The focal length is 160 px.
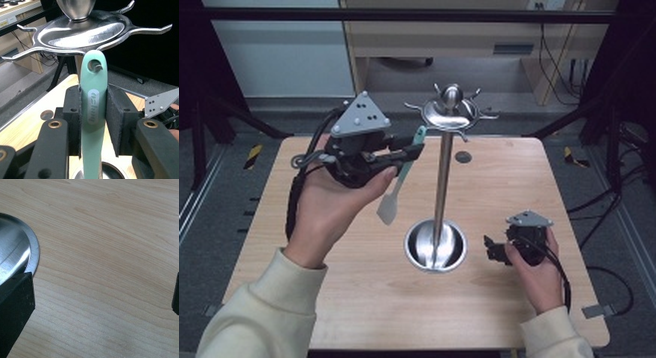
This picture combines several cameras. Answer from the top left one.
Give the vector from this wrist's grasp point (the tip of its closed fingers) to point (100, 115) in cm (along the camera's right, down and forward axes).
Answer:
(0.6, 1.3, 0.5)

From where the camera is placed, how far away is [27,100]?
152.7cm

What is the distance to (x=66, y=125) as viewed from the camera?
7.0 cm

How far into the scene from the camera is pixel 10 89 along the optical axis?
5.447 ft

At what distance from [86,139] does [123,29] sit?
91mm

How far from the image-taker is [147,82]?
5.570 feet

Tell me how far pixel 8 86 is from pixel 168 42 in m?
1.586

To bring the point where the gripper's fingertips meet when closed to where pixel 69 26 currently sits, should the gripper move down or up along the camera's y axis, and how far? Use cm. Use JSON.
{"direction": "up", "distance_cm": 5.7}

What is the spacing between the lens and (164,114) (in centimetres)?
34.3

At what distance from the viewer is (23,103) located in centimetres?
150.1

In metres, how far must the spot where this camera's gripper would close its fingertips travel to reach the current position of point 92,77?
0.020

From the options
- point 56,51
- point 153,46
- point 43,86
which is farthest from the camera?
point 43,86

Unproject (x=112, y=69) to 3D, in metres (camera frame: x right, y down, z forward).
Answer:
(0.247, -0.219, 1.755)

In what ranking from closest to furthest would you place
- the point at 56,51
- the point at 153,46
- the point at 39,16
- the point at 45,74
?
the point at 56,51, the point at 39,16, the point at 153,46, the point at 45,74

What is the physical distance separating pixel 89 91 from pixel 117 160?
39.2 cm

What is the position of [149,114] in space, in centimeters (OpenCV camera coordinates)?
(12.5, 5.2, 34.9)

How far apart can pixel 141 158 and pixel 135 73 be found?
1.611 m

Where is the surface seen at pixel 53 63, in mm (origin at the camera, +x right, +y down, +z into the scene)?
(-445, -331, 1989)

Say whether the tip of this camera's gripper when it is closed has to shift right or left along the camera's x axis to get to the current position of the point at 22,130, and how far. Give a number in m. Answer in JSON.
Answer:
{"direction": "left", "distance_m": 0.231}

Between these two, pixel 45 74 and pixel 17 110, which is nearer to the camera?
pixel 17 110

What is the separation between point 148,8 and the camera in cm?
116.6

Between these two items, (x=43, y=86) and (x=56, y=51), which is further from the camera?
(x=43, y=86)

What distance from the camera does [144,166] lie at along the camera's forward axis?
0.069 meters

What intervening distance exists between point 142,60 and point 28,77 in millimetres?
1228

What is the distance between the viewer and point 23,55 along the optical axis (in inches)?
4.71

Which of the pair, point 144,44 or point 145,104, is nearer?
point 145,104

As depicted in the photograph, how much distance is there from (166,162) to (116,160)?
427 millimetres
